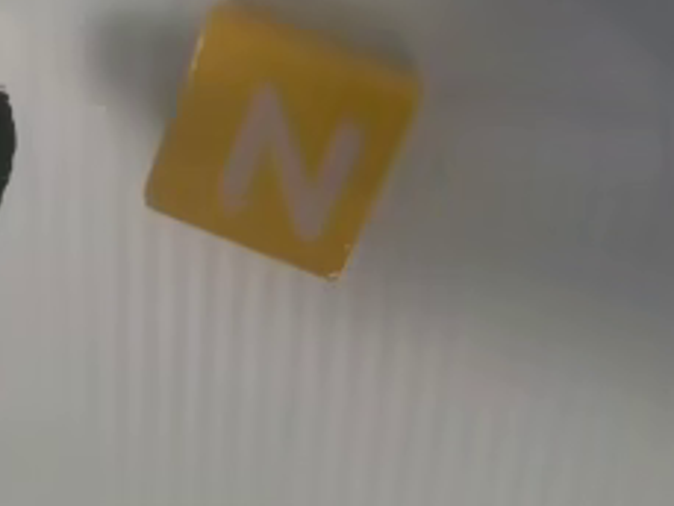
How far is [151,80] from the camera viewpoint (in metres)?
0.14

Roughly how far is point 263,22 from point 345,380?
0.06 m

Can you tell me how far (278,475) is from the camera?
165 mm

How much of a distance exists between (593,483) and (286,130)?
0.08 metres

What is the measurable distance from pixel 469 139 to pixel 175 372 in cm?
6.2

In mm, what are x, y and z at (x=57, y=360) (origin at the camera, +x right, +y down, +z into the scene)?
(-47, 18, 160)

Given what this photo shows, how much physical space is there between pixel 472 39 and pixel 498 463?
0.229 ft

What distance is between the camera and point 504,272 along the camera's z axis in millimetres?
147

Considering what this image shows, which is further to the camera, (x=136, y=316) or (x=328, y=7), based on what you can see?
(x=136, y=316)

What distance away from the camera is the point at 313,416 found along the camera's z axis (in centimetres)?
16.0

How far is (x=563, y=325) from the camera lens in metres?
0.15

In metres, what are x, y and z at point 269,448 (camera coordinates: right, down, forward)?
(-0.012, 0.033, 0.163)

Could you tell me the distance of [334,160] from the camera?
12.6 centimetres

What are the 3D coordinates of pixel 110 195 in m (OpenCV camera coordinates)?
(-0.035, -0.009, 0.147)

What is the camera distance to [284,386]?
0.16m

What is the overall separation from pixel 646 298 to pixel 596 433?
0.080 feet

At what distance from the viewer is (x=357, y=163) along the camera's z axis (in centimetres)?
12.7

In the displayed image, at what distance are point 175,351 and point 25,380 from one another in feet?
0.09

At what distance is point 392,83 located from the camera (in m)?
0.12
